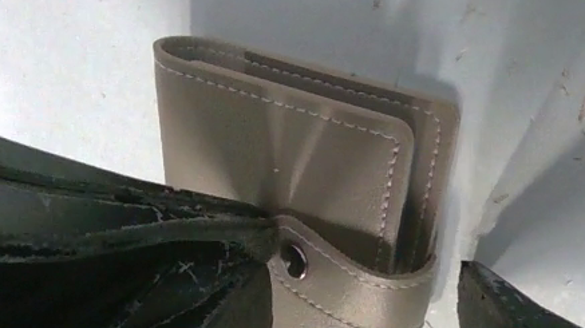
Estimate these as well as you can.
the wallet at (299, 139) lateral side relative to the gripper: left
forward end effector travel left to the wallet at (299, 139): 0.013 meters
